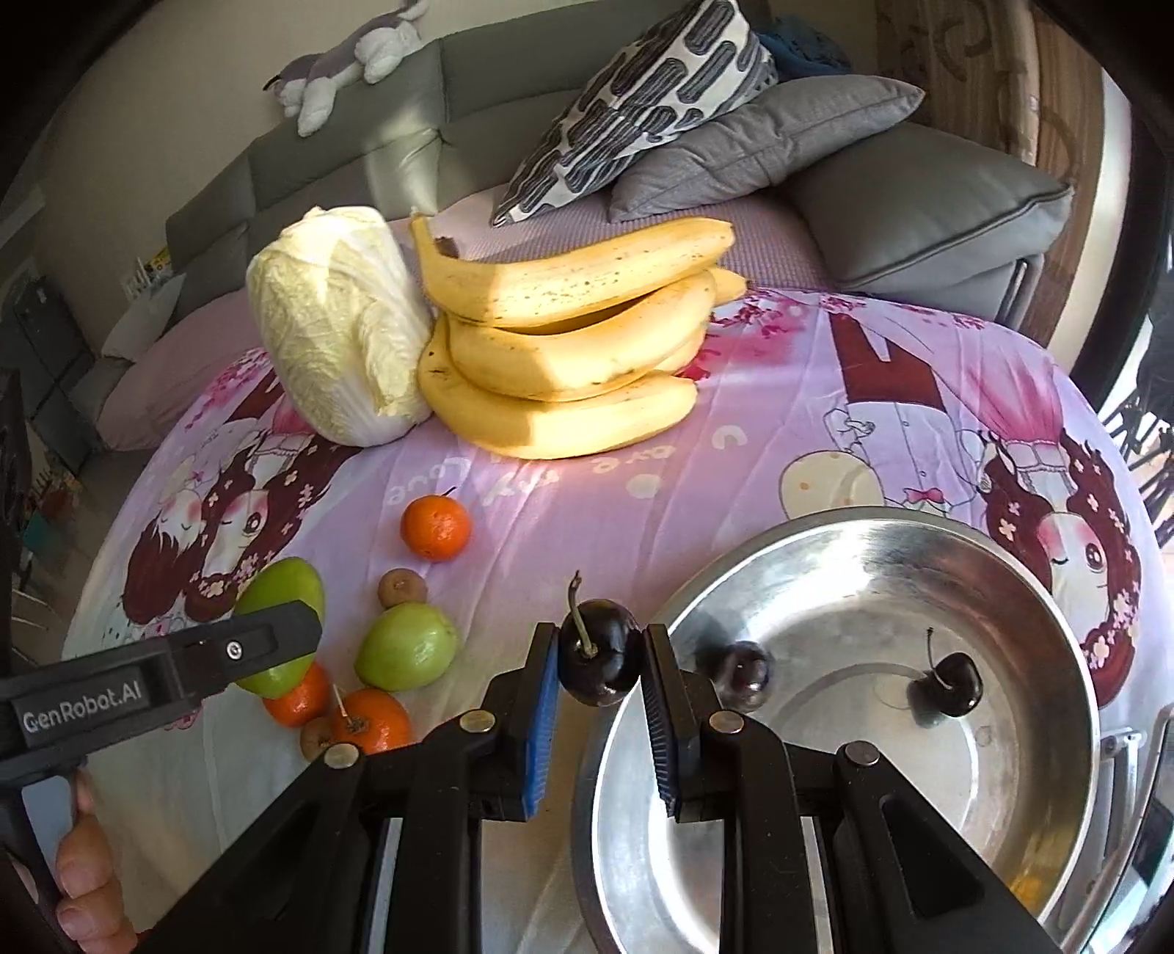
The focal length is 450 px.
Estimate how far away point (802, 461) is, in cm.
22.7
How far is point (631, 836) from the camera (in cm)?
13.3
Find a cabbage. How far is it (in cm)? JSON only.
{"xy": [344, 319], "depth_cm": 19.5}
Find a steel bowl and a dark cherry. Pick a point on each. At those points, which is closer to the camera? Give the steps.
Steel bowl: at (841, 594), depth: about 18.3 cm
Dark cherry: at (601, 647), depth: about 11.1 cm
Comparison: 11.1 < 18.3
Closer: dark cherry
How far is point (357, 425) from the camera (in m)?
0.261
